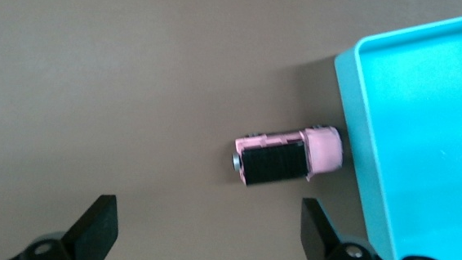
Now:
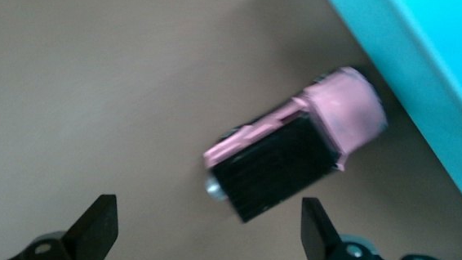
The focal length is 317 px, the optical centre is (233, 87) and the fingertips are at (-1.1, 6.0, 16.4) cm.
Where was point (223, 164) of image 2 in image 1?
[247, 151]
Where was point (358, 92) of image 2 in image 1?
[333, 143]
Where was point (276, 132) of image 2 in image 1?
[283, 146]
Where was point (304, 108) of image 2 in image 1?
[302, 139]
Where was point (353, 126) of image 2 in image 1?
[323, 159]
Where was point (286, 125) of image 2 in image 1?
[290, 144]
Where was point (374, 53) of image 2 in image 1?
[350, 126]
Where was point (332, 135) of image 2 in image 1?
[310, 159]
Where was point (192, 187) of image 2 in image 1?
[219, 156]
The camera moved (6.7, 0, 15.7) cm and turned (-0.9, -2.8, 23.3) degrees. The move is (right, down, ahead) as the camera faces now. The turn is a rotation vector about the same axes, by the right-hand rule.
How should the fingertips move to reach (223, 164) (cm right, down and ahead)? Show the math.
In image 1: (247, 151)
Lens distortion: small
With the camera's turn undone = (247, 151) rotated by (0.9, 2.8, -23.3) degrees = (285, 132)
Disparity in x = 285 − 223 = 62 px
Pixels from centre = 285 − 233 = 52 px
Depth = (focal length × move right − pixels from centre × move ahead) ÷ disparity = (317 × 6.7 − 52 × 15.7) ÷ 62 = (2123.9 − 816.4) ÷ 62 = 1307.5 ÷ 62 = 21.1 cm
Right of the camera = (x − centre x) × depth ÷ focal length = (223 − 233) × 21.1 ÷ 317 = -0.7 cm
Down from the camera = (y − centre y) × depth ÷ focal length = (164 − 87) × 21.1 ÷ 317 = 5.1 cm
Offset = (right, down, depth) − fingertips = (-0.7, 5.1, 21.1) − (-1.1, 6.0, 16.4) = (0.4, -0.9, 4.7) cm
Is that point where the fingertips would close? no
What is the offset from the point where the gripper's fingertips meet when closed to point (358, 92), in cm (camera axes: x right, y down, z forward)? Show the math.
In image 1: (333, 143)
Lens distortion: small
With the camera's turn undone = (333, 143) rotated by (0.9, 2.8, -23.3) degrees = (363, 91)
Disparity in x = 363 − 358 = 5 px, too small to triangulate
Depth ≈ 21.3 cm
Right of the camera = (x − centre x) × depth ÷ focal length = (358 − 233) × 21.3 ÷ 317 = 8.4 cm
Down from the camera = (y − centre y) × depth ÷ focal length = (92 − 87) × 21.3 ÷ 317 = 0.3 cm
Offset = (right, down, depth) − fingertips = (8.4, 0.3, 21.3) − (-1.1, 6.0, 16.4) = (9.5, -5.7, 4.9) cm
Is that point where the fingertips would close? no
